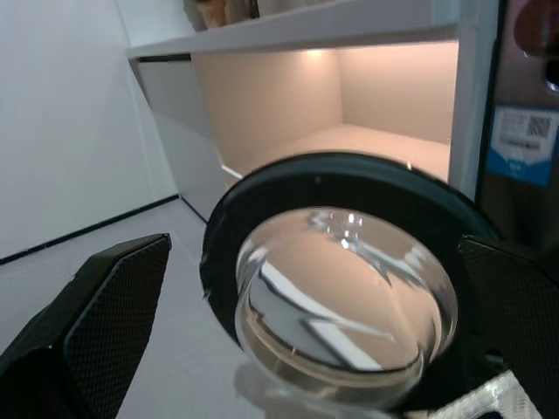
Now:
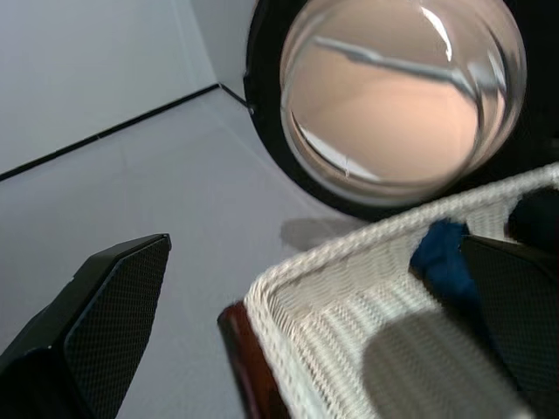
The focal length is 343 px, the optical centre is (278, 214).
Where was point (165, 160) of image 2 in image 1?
hidden
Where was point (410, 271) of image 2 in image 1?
out of view
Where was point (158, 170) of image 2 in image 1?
hidden
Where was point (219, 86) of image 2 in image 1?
[179, 197]
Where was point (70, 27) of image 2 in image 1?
[30, 143]
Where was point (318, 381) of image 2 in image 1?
out of view
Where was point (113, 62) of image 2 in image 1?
[70, 175]
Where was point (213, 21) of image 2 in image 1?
[175, 146]
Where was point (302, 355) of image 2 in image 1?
out of view
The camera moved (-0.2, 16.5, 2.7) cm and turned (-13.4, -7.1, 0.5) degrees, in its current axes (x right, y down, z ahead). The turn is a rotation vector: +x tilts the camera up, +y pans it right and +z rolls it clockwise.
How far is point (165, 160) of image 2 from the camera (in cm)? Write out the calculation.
Same point in image 1: hidden, so can't triangulate
Depth by eye ≈ 142.9 cm
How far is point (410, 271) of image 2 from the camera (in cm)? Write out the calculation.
Same point in image 1: out of view, so can't triangulate
Depth by eye ≈ 36.4 cm
